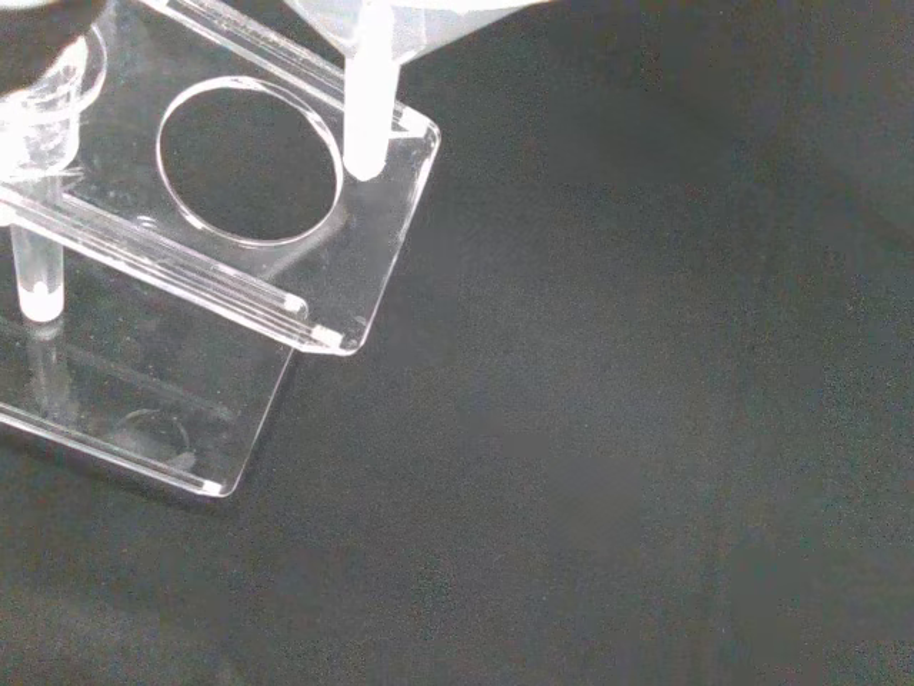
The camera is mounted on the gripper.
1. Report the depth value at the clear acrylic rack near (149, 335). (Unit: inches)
14.6 in.
